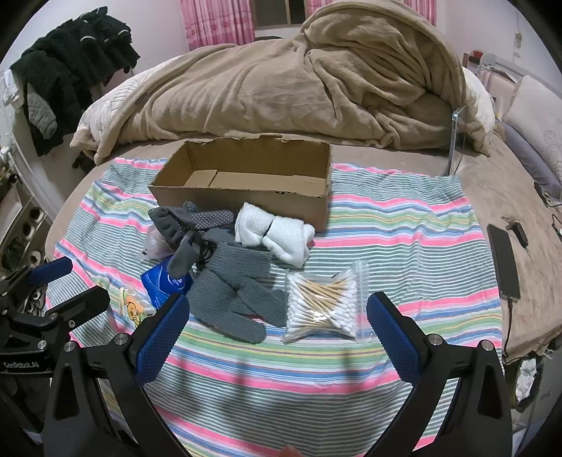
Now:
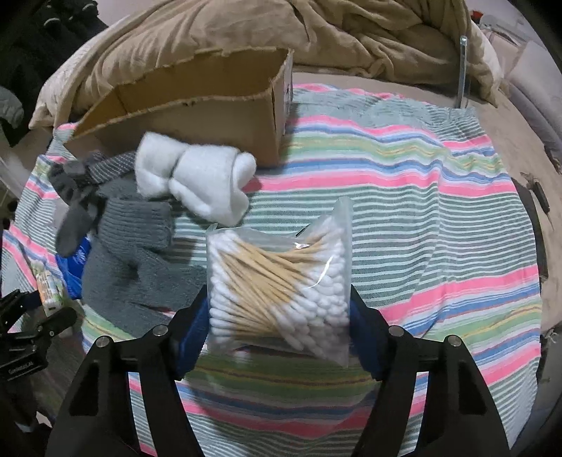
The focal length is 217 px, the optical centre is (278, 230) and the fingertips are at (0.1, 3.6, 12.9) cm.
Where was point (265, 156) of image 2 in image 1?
[317, 225]
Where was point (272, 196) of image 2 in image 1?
[321, 250]
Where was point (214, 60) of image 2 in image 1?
[275, 143]
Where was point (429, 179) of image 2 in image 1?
[413, 238]
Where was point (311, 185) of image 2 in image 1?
[342, 244]
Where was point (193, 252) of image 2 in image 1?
[275, 281]
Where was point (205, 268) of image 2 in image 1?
[284, 291]
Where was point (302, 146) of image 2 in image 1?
[337, 218]
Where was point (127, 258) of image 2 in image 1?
[235, 283]
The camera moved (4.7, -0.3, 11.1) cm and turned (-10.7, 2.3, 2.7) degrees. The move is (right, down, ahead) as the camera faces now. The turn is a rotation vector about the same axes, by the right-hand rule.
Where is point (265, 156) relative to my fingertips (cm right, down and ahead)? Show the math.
Same point in image 1: (317, 225)
Lens distortion: small
Corrected for the turn = (317, 225) rotated by (10.7, -2.3, -2.7) degrees = (308, 182)
Disparity in x = 308 - 265 = 43 px
Pixels from centre = 308 - 278 = 30 px
Depth = (focal length * move right - pixels from centre * move ahead) / disparity = (217 * 4.7 - 30 * 11.1) / 43 = (1019.9 - 333) / 43 = 686.9 / 43 = 16.0 cm
Right of the camera ~ -0.9 cm
Down from the camera ~ -5.7 cm
From the fingertips = (right, down, depth) - fingertips = (-0.9, -5.7, 16.0) - (0.1, 3.6, 12.9) = (-1.0, -9.3, 3.1) cm
Between the fingers? no
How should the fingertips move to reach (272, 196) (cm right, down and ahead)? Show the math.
Same point in image 1: (321, 250)
Lens distortion: small
Corrected for the turn = (321, 250) rotated by (10.7, -2.3, -2.7) degrees = (312, 208)
Disparity in x = 312 - 272 = 40 px
Pixels from centre = 312 - 278 = 34 px
Depth = (focal length * move right - pixels from centre * move ahead) / disparity = (217 * 4.7 - 34 * 11.1) / 40 = (1019.9 - 377.4) / 40 = 642.5 / 40 = 16.1 cm
Right of the camera = (x - centre x) * depth / focal length = (272 - 278) * 16.1 / 217 = -0.4 cm
Down from the camera = (y - centre y) * depth / focal length = (196 - 230) * 16.1 / 217 = -2.5 cm
From the fingertips = (right, down, depth) - fingertips = (-0.4, -2.5, 16.1) - (0.1, 3.6, 12.9) = (-0.5, -6.1, 3.2) cm
Between the fingers? no
